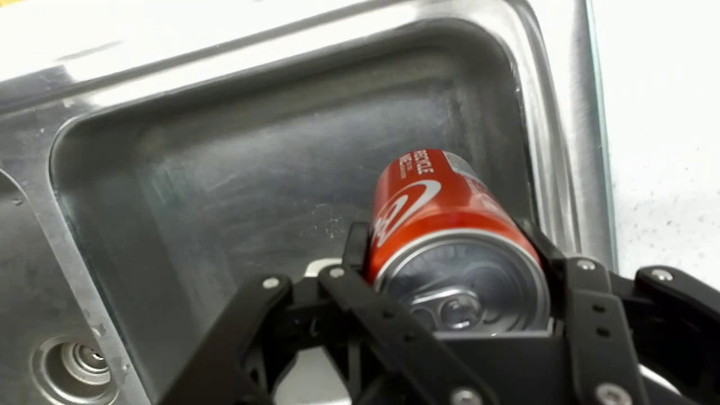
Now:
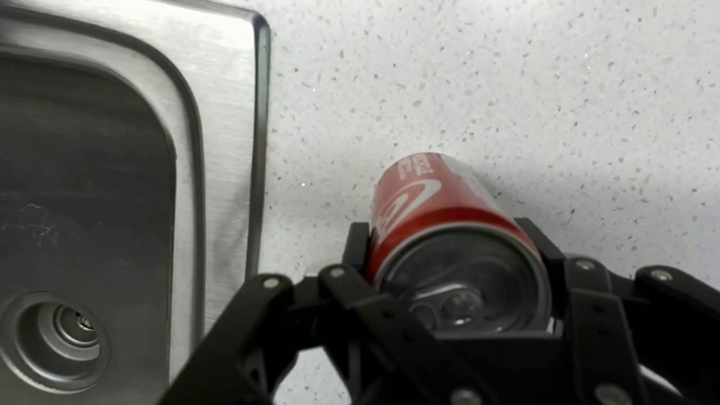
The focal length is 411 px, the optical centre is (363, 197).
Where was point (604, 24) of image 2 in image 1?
out of view
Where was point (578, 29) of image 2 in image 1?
out of view
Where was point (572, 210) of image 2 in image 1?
out of view
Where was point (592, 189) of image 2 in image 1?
out of view
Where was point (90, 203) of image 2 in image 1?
[365, 184]
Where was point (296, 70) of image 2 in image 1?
out of view
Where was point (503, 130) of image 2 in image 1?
out of view
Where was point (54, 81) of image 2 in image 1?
[318, 93]
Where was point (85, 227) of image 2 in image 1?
[366, 207]
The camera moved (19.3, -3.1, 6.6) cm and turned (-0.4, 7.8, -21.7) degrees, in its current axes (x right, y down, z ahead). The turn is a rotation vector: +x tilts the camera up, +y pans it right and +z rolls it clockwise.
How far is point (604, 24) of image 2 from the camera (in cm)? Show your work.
In image 1: out of view, so can't triangulate
Depth ≈ 19.4 cm
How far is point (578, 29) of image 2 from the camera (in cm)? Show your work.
In image 1: out of view, so can't triangulate
Depth ≈ 19.5 cm
